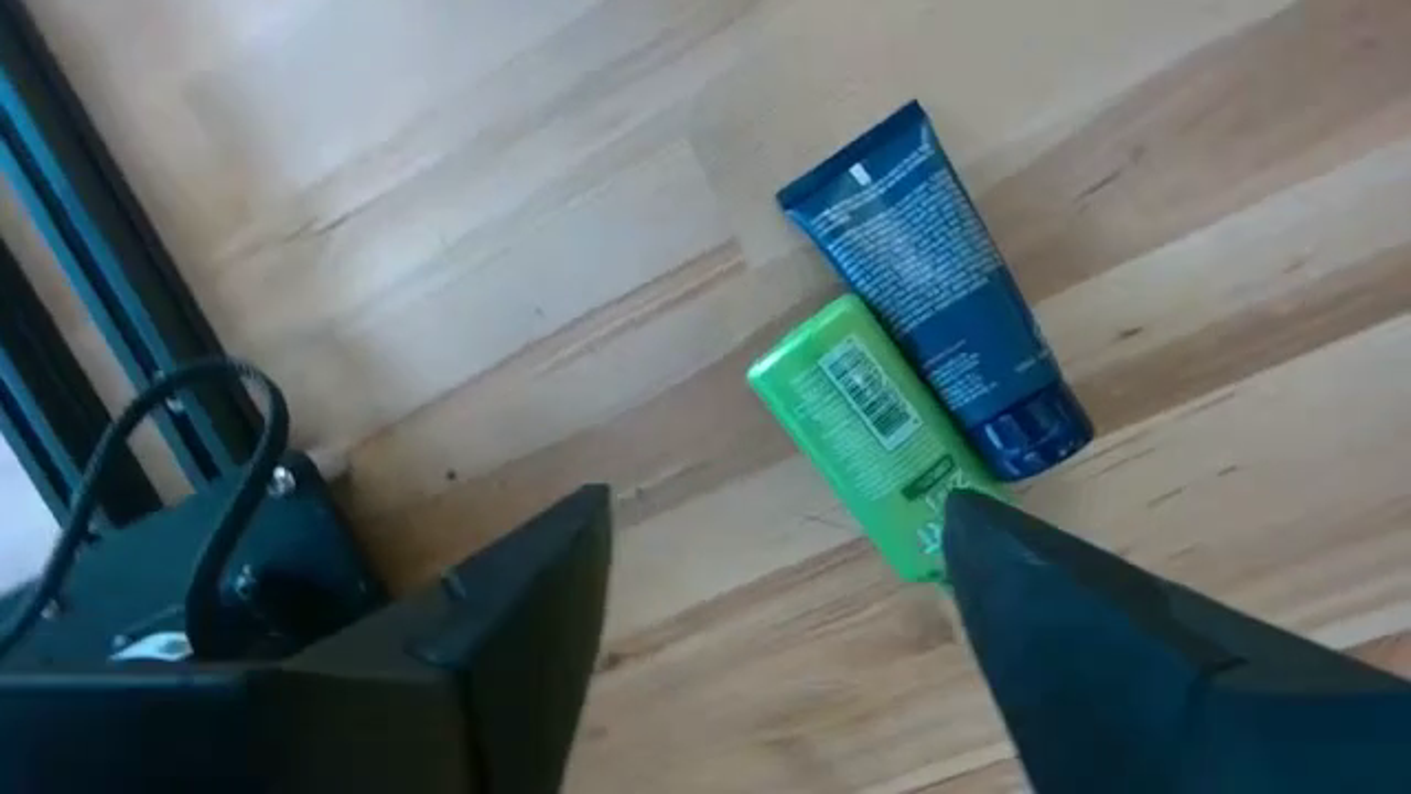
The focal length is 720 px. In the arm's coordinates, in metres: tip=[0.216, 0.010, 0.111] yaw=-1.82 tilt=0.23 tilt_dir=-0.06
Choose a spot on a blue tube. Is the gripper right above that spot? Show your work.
Blue tube: at (878, 206)
Going straight down, the gripper lands at: (761, 423)
Gap right in the image ≈ 0.031 m
Gap up in the image ≈ 0.061 m
Image right, in the arm's axes = (cos(yaw), sin(yaw)) = (cos(-1.82), sin(-1.82)) = (-0.247, -0.969)
Image up, in the arm's axes = (-sin(yaw), cos(yaw)) = (0.969, -0.247)
Move = gap right × image right + gap up × image up = 0.031 × (-0.247, -0.969) + 0.061 × (0.969, -0.247) = (0.051, -0.045) m
Goal = tip + move = (0.216, 0.010) + (0.051, -0.045) = (0.267, -0.035) m
Distance to move = √(0.051² + (-0.045)²) = 0.068 m
Lined up (within 0.02 m)? 0.068 ≥ 0.02, so no
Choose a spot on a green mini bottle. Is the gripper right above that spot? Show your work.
Green mini bottle: at (834, 382)
Going straight down, the gripper lands at: (761, 423)
Gap right in the image ≈ 0.019 m
Gap up in the image ≈ 0.015 m
Image right, in the arm's axes = (cos(yaw), sin(yaw)) = (cos(-1.82), sin(-1.82)) = (-0.247, -0.969)
Image up, in the arm's axes = (-sin(yaw), cos(yaw)) = (0.969, -0.247)
Move = gap right × image right + gap up × image up = 0.019 × (-0.247, -0.969) + 0.015 × (0.969, -0.247) = (0.010, -0.022) m
Goal = tip + move = (0.216, 0.010) + (0.010, -0.022) = (0.226, -0.012) m
Distance to move = √(0.010² + (-0.022)²) = 0.024 m
Lined up (within 0.02 m)? 0.024 ≥ 0.02, so no
